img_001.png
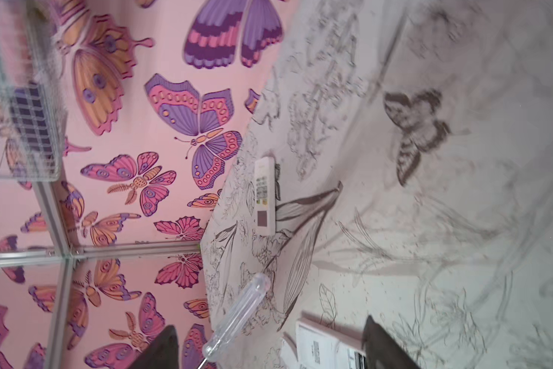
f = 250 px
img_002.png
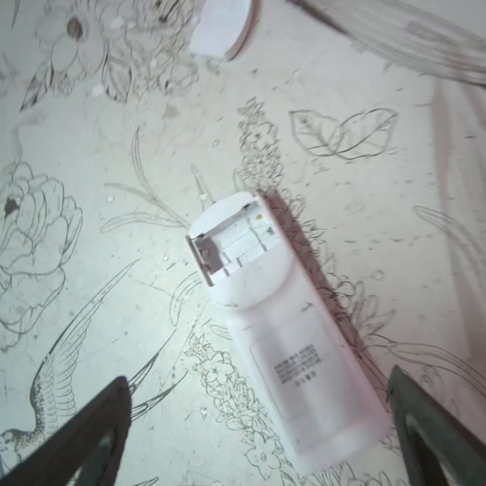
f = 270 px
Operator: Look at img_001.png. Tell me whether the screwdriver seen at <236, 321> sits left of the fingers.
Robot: Yes.
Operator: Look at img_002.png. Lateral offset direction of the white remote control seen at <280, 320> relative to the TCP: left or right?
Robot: Right.
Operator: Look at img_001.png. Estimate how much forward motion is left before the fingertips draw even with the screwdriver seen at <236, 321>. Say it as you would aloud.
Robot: Seven centimetres.
